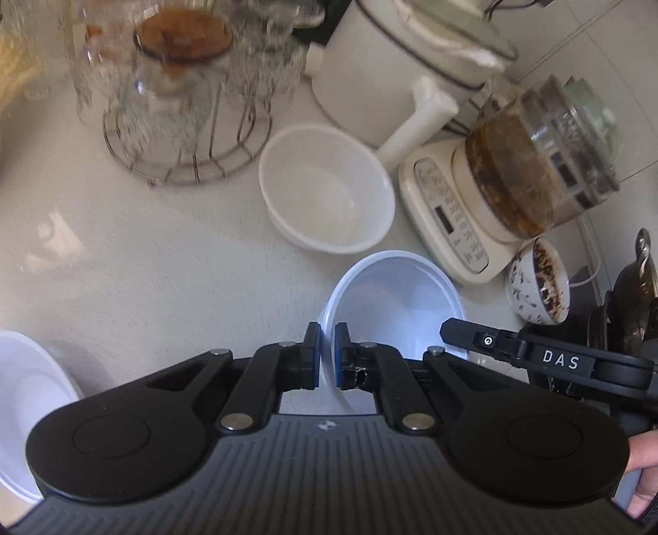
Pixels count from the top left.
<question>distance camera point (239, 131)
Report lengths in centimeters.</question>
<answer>about 25.9 cm</answer>
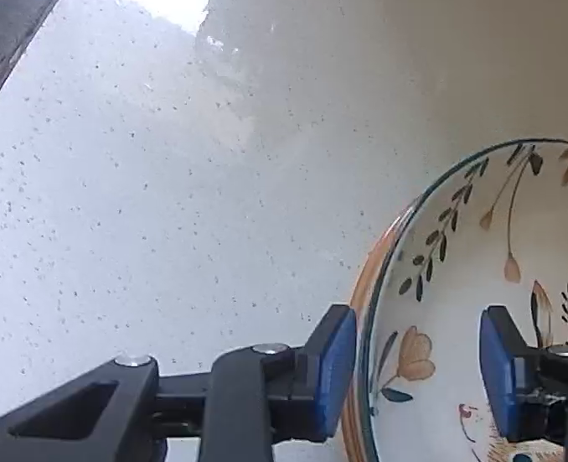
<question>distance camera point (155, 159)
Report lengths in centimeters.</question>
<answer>about 22.9 cm</answer>
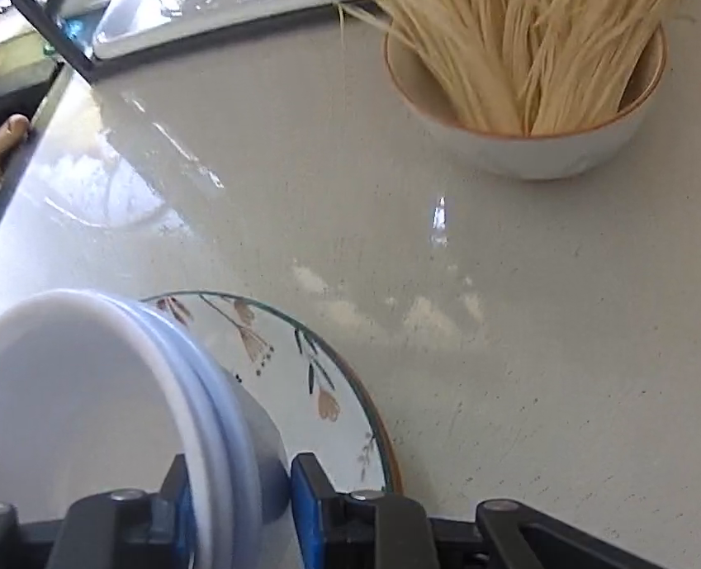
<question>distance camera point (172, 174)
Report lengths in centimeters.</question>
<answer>about 33.9 cm</answer>
